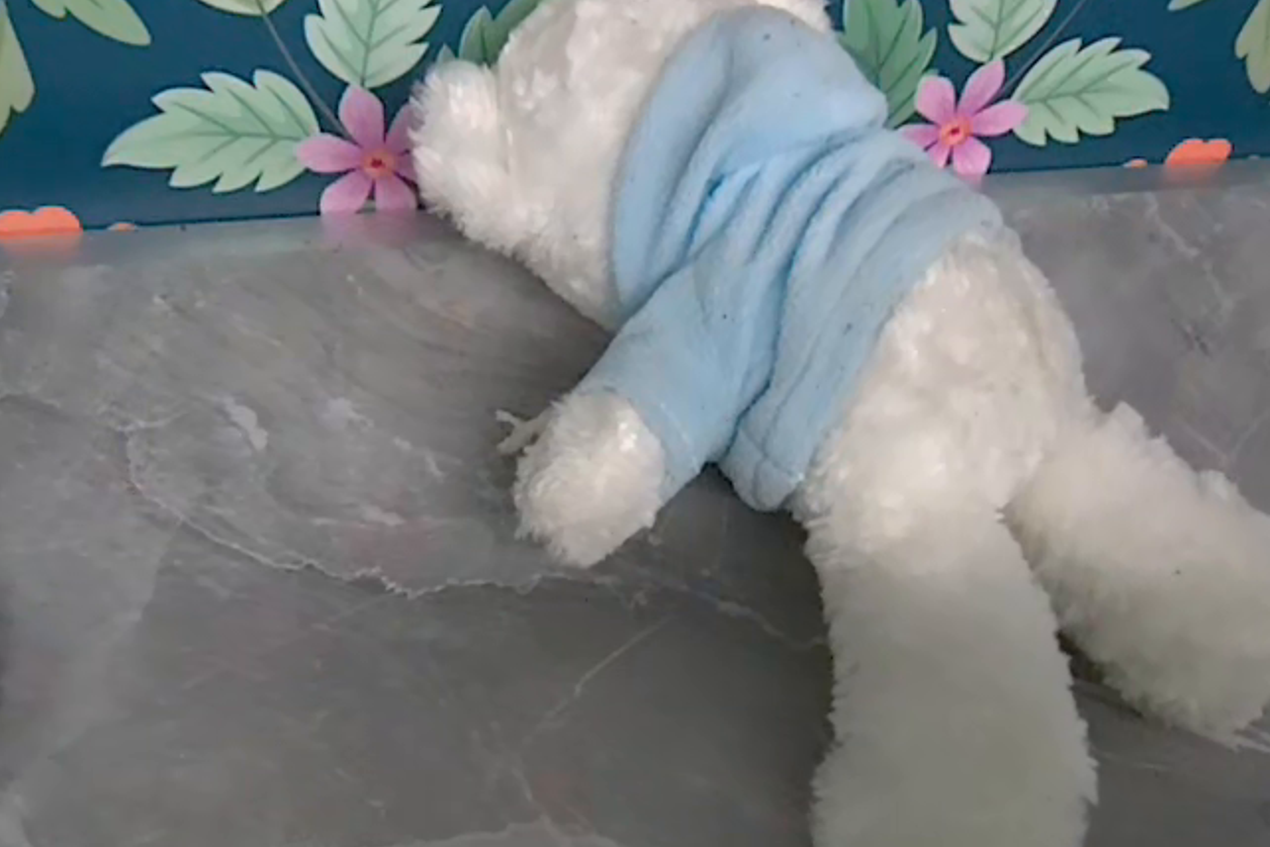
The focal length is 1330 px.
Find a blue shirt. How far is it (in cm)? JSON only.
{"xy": [782, 216], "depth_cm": 37.6}
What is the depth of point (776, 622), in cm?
42.6
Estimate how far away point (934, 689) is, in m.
0.352
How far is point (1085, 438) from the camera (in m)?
0.399
